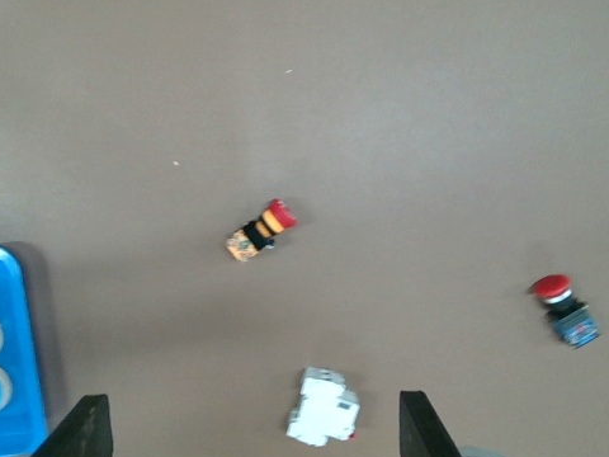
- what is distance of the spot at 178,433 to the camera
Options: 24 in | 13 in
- 24 in
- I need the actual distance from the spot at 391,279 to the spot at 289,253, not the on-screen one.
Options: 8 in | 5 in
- 5 in
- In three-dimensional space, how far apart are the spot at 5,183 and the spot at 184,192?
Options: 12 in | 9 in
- 9 in
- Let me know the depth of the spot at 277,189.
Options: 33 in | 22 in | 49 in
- 22 in
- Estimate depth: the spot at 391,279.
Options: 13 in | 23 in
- 23 in
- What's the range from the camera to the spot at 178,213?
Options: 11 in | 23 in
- 23 in
